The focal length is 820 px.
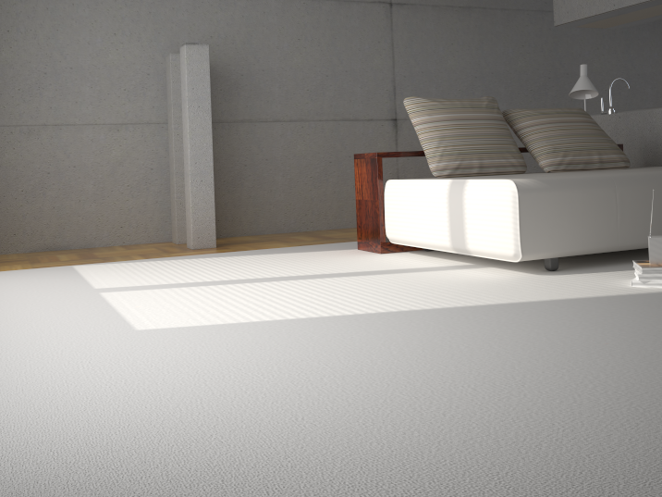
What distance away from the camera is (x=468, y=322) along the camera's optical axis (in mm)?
3236

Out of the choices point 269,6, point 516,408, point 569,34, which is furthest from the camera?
point 569,34

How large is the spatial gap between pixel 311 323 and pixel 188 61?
12.7ft

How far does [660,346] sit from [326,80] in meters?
5.88

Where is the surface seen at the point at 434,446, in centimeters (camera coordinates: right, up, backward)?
(23, -44, -188)

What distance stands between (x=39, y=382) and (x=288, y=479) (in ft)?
4.01

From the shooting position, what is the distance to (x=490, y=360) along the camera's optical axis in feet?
8.60

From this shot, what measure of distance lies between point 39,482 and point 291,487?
0.54 metres

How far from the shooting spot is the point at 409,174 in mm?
8520

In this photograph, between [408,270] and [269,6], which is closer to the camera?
[408,270]

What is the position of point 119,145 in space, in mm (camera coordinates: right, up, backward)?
(-1900, 925, -7384)

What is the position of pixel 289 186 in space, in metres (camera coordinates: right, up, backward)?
(-0.40, 0.61, -8.03)

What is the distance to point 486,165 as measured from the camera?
5682mm

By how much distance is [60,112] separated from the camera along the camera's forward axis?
7.17 meters

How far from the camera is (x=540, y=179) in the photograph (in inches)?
174

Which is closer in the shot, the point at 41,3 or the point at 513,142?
the point at 513,142

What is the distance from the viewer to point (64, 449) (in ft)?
6.57

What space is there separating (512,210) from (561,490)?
2854 mm

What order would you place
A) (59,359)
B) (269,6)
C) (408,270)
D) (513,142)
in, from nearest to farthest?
(59,359)
(408,270)
(513,142)
(269,6)

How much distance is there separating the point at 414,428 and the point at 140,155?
5.93 m

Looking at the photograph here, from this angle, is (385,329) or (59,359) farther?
(385,329)

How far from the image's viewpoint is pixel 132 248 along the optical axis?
280 inches

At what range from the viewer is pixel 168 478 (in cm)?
178
